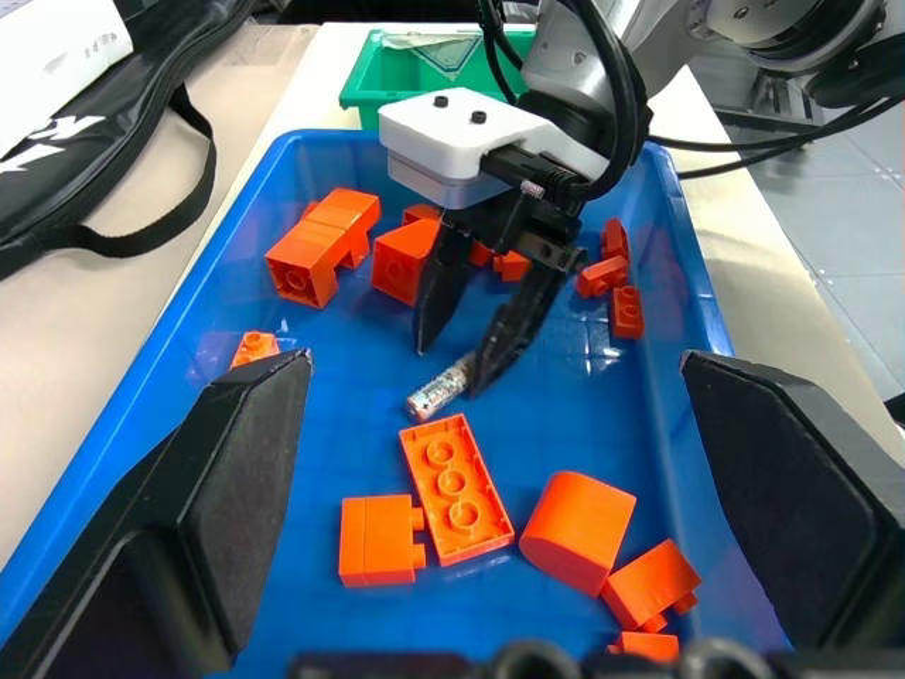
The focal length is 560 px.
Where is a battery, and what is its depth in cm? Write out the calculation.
Location: (444, 388)
Edges: (410, 414), (473, 368)
Apparent span = sqrt((473 - 410)^2 + (414 - 368)^2) = 78 px
True span ≈ 3.6 cm
Distance = focal length * true span / apparent span = 560 * 3.6 / 78 = 25.8 cm
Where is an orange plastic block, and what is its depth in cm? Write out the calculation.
Location: (470, 524)
Edges: (435, 421), (479, 554)
Apparent span = sqrt((479 - 435)^2 + (554 - 421)^2) = 140 px
True span ≈ 5.7 cm
Distance = focal length * true span / apparent span = 560 * 5.7 / 140 = 22.8 cm
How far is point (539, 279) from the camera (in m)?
0.24
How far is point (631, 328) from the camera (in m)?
0.28
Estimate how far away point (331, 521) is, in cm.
22.2
